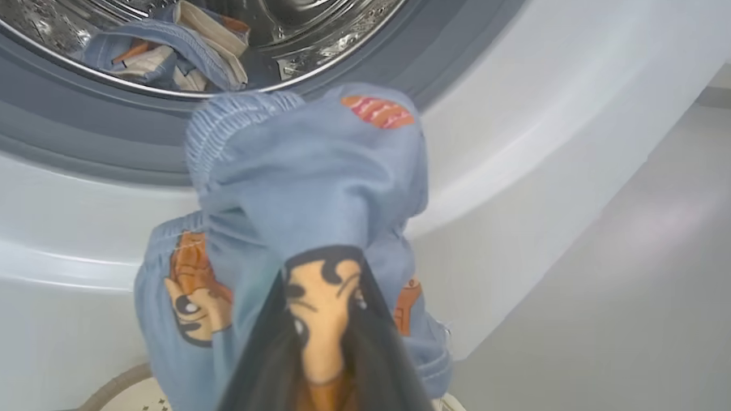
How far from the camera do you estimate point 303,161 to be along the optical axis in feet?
0.290

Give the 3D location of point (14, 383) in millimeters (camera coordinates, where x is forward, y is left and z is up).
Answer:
(291, 287, -146)

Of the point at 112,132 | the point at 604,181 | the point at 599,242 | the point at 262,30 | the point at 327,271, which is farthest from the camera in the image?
the point at 599,242

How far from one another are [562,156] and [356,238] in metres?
0.222

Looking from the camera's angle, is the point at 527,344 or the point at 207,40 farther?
the point at 527,344

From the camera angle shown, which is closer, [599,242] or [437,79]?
[437,79]

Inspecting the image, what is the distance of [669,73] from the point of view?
23.2 cm

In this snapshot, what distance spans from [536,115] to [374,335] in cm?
21.6

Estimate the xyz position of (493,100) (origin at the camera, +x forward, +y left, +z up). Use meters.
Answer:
(0.238, -0.074, 0.061)

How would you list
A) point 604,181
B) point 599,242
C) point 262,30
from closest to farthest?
point 604,181
point 262,30
point 599,242

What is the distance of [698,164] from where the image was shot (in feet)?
3.528

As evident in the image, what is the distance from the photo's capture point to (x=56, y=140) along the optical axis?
184 millimetres

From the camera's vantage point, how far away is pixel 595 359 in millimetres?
558

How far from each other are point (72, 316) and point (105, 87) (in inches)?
6.12

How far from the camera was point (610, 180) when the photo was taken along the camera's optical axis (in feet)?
0.956

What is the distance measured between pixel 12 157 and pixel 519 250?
34.3cm

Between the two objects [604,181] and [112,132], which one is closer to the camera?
[112,132]

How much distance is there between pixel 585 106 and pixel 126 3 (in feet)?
1.658

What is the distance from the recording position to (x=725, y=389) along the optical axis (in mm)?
560

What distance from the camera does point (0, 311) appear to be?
0.743 ft

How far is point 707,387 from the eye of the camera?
1.829 feet

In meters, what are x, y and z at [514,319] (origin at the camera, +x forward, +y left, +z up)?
(0.581, -0.213, -0.166)

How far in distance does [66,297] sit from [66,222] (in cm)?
5.4
